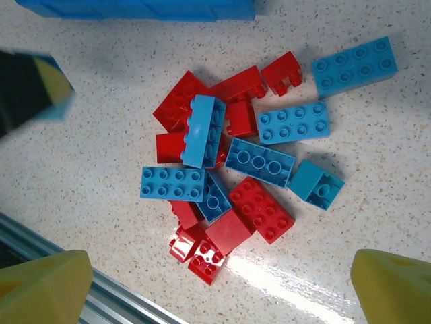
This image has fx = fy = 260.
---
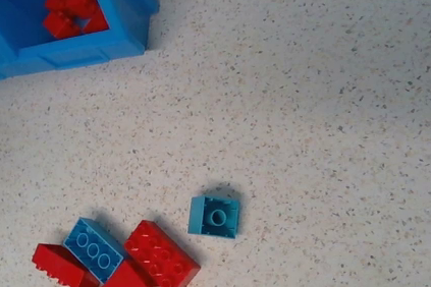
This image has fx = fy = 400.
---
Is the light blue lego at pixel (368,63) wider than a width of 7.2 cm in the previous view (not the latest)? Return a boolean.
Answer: false
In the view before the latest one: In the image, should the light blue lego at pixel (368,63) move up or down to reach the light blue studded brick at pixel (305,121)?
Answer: down
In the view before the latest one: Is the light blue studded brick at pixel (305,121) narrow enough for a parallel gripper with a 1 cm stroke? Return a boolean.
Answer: false
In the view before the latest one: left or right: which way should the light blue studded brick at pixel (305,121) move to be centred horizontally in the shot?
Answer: left
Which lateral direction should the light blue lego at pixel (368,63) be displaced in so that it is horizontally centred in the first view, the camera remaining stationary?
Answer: left
